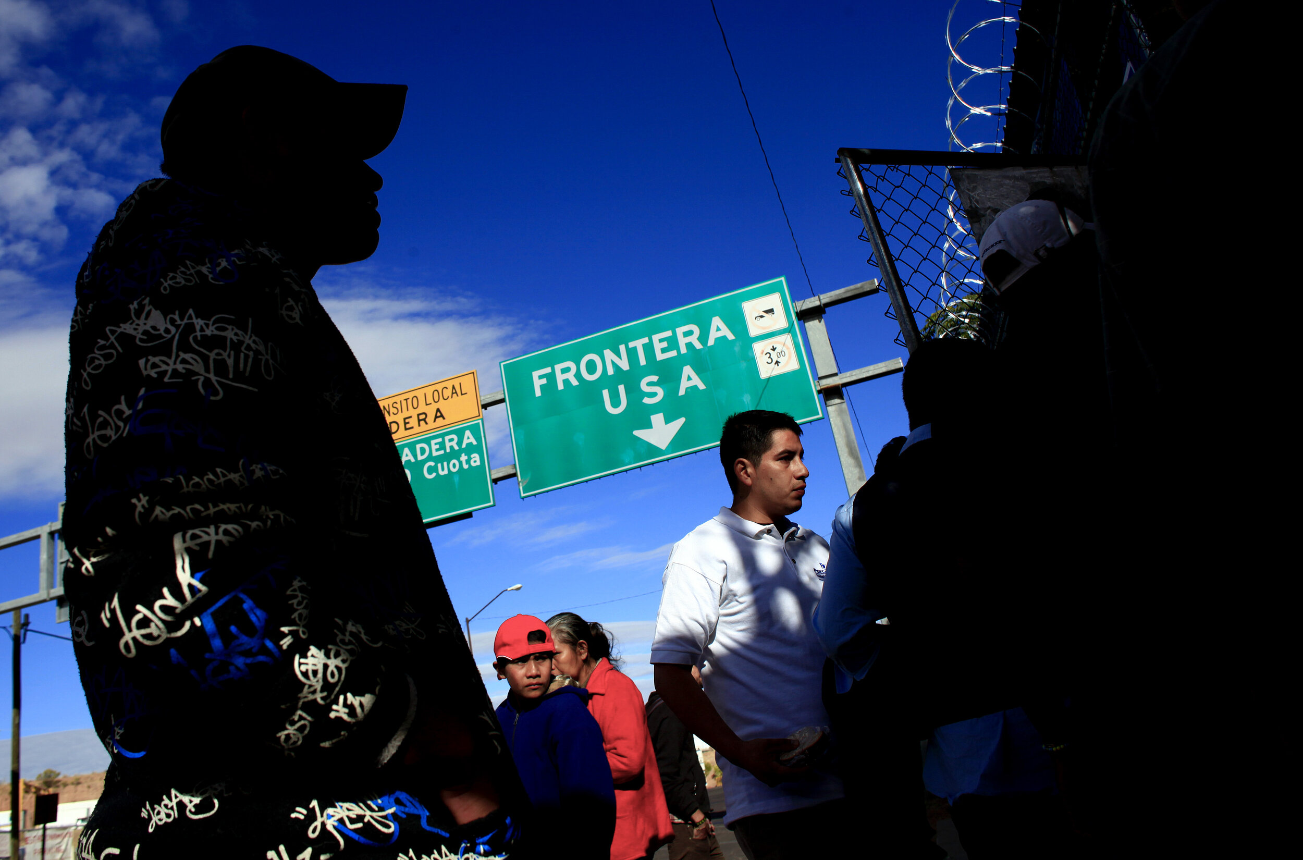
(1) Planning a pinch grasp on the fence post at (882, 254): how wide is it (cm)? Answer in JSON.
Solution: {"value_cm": 4.0}
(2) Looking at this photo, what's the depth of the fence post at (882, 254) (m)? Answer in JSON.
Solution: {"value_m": 2.638}
